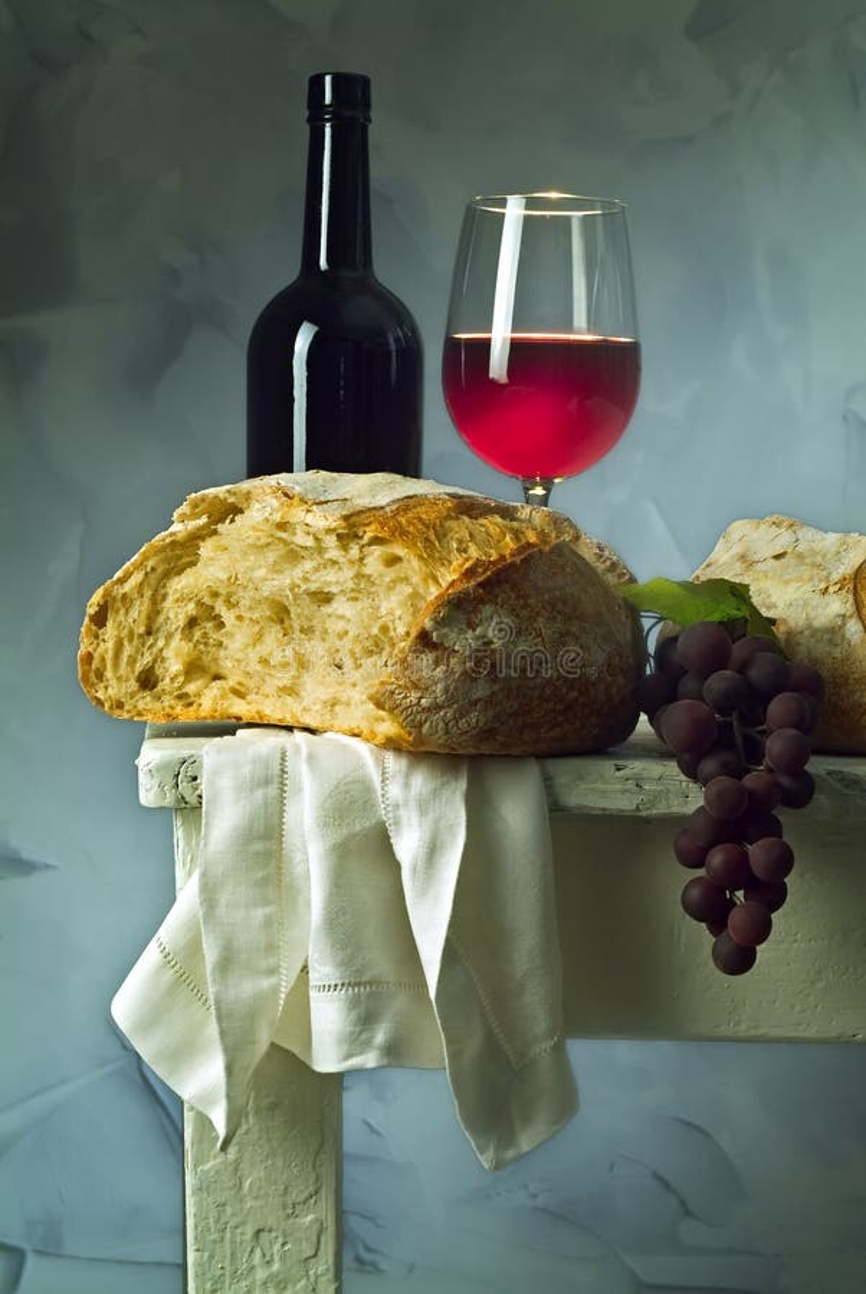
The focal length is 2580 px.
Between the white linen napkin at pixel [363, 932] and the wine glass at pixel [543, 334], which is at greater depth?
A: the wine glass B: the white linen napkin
A
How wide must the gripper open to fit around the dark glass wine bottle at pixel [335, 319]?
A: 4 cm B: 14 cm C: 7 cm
C
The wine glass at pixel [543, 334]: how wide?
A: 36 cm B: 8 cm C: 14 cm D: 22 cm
B
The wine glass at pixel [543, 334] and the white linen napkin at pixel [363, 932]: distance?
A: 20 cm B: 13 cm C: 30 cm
C
